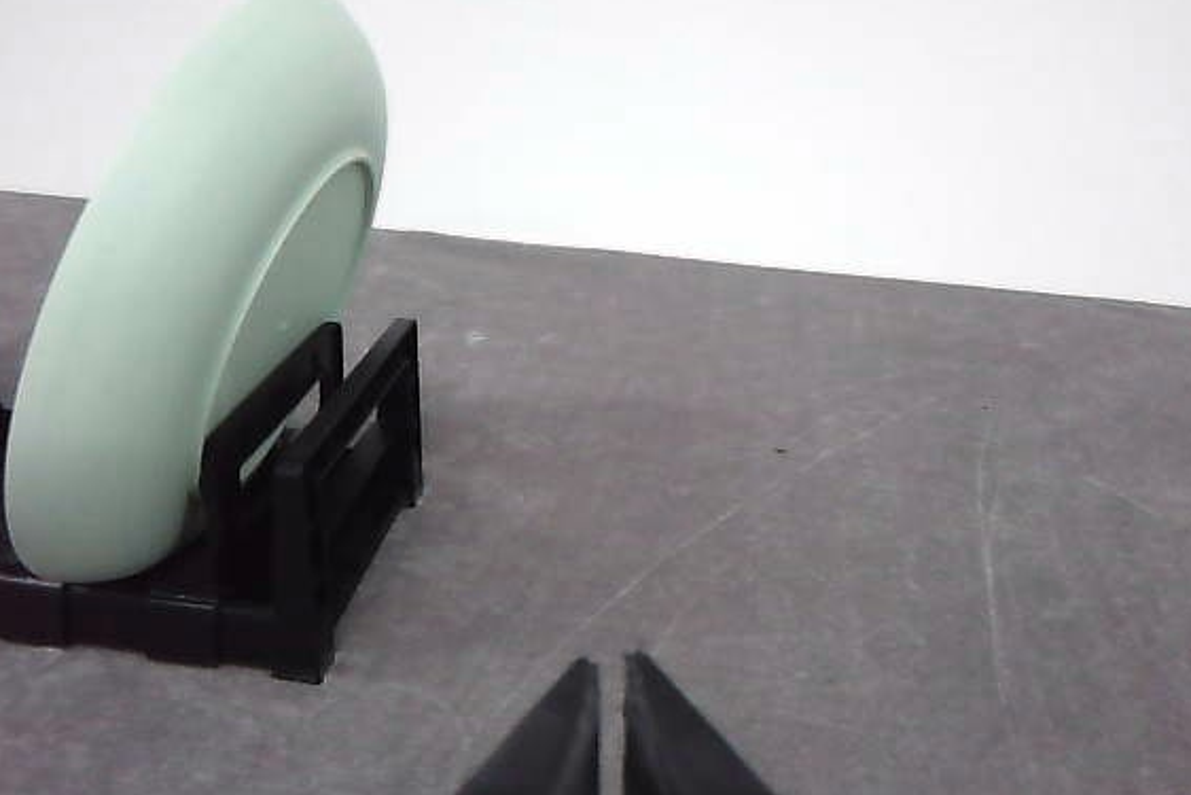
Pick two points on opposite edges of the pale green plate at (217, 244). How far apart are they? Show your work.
True size ≈ 16.9 cm
Opposite edges: (23, 560), (357, 29)
Size in pixels = √((357 − 23)² + (560 − 29)²) = 627 px
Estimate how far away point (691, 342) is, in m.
0.571
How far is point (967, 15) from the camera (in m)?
0.622
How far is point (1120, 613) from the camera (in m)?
0.368
